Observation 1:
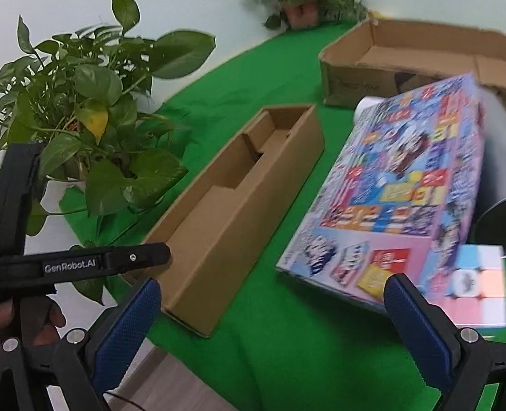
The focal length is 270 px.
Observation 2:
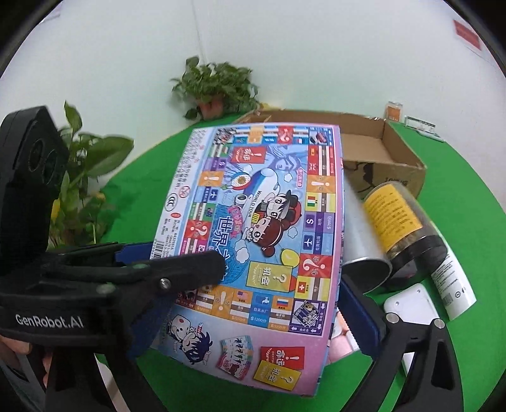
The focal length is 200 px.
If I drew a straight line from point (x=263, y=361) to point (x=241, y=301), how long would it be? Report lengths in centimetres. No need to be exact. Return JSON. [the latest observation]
{"value_cm": 4}
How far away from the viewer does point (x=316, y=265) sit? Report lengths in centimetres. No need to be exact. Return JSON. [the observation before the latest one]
{"value_cm": 19}
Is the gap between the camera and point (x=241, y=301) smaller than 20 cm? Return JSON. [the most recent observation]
{"value": true}
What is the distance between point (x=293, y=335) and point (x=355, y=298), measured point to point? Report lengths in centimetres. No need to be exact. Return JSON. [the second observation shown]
{"value_cm": 4}
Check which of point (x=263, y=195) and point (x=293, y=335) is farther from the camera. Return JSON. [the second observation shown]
{"value": "point (x=263, y=195)"}
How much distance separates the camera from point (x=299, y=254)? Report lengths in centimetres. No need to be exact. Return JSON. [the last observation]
{"value_cm": 10}
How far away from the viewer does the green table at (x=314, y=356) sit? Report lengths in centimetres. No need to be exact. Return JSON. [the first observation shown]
{"value_cm": 21}
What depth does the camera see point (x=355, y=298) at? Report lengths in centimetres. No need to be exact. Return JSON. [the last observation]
{"value_cm": 8}
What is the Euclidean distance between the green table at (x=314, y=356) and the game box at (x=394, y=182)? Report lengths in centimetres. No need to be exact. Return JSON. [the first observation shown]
{"value_cm": 16}
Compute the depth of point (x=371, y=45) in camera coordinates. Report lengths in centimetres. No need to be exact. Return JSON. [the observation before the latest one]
{"value_cm": 57}
